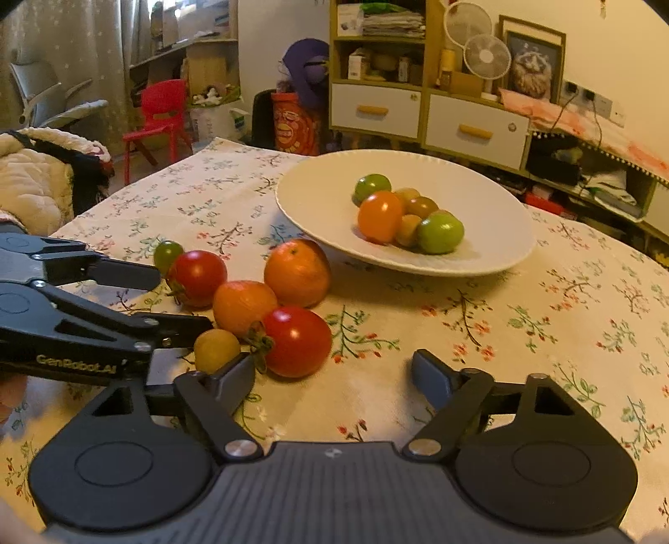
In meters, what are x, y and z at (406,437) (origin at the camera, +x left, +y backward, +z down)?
(-0.033, -0.126, 0.069)

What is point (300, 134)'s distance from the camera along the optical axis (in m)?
1.310

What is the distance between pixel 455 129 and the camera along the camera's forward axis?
93.8cm

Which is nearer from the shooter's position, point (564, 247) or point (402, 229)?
point (402, 229)

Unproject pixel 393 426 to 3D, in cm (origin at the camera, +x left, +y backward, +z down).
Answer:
(-2.8, -13.1, 6.5)

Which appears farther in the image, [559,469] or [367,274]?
[367,274]

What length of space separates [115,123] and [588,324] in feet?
8.211

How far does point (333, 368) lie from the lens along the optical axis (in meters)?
0.159

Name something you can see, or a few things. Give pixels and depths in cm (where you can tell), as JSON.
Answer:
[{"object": "red chair", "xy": [161, 113], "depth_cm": 131.4}, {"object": "red tomato", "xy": [297, 341], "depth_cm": 13.9}, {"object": "padded seat", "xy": [37, 180]}, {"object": "yellowish fruit", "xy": [216, 350], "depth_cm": 13.6}, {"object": "white plate", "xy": [494, 234], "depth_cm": 22.4}]

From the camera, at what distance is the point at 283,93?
1218 millimetres

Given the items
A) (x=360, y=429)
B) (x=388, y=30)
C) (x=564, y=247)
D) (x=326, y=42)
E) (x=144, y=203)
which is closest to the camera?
(x=360, y=429)

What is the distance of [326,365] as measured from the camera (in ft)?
0.524

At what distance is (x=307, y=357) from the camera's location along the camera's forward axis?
0.139 meters

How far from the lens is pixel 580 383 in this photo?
136mm

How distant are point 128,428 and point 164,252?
185 mm

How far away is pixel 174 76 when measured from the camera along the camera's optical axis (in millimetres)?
1361

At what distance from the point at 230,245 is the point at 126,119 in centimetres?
225.4

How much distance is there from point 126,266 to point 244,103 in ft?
5.528
